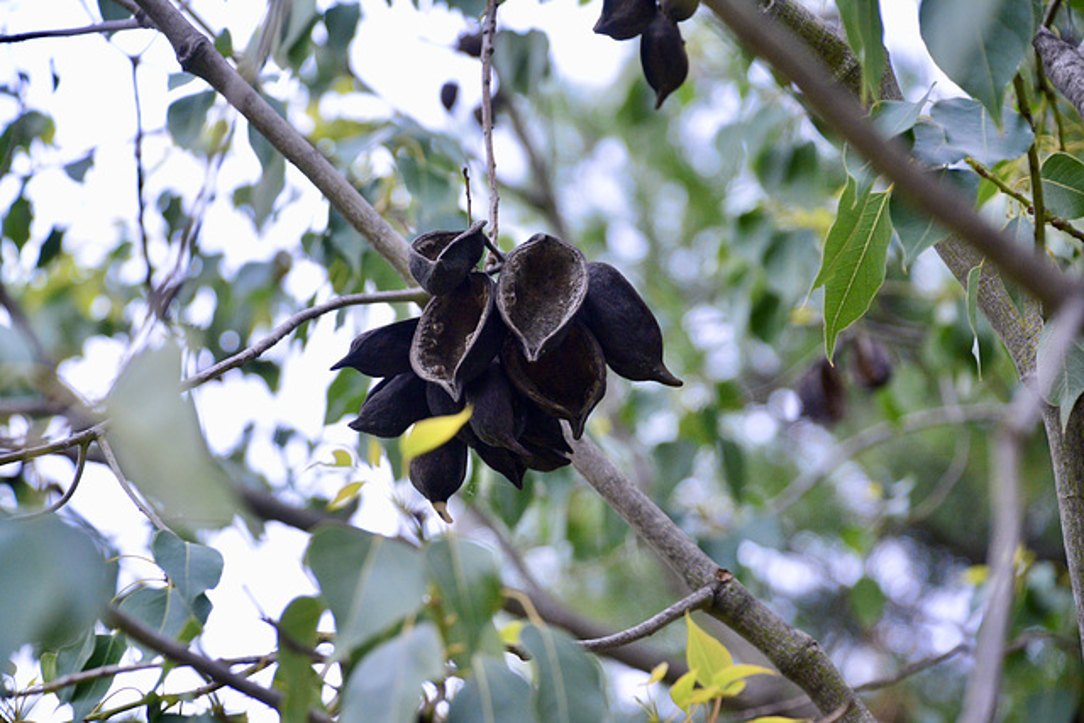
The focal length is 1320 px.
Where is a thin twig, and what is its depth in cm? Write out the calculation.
Pixel: (297, 324)
Edges: (182, 383), (424, 292)
Apparent size = √((424 − 182)² + (383 − 292)²) = 259 px
Physical size ≈ 11.2 cm
Distance = focal length × physical size ÷ apparent size = 1320 × 11.2 ÷ 259 = 57.1 cm
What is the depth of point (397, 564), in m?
0.464
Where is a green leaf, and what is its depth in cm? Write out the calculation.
Pixel: (854, 259)
Edges: (830, 358), (869, 192)
Apparent size = √((869 − 830)² + (358 − 192)²) = 171 px
Physical size ≈ 8.2 cm
Distance = focal length × physical size ÷ apparent size = 1320 × 8.2 ÷ 171 = 63.3 cm
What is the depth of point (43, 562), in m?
0.445
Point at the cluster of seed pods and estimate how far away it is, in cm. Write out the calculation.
Pixel: (502, 354)
Edges: (353, 422), (641, 300)
Apparent size = √((641 − 353)² + (422 − 300)²) = 313 px
Physical size ≈ 14.0 cm
Distance = focal length × physical size ÷ apparent size = 1320 × 14.0 ÷ 313 = 59.0 cm
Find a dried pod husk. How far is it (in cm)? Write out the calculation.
Pixel: (541, 292)
Edges: (527, 359), (553, 237)
Apparent size = √((553 − 527)² + (359 − 237)²) = 125 px
Physical size ≈ 5.6 cm
Distance = focal length × physical size ÷ apparent size = 1320 × 5.6 ÷ 125 = 59.1 cm
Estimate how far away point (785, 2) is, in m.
0.657
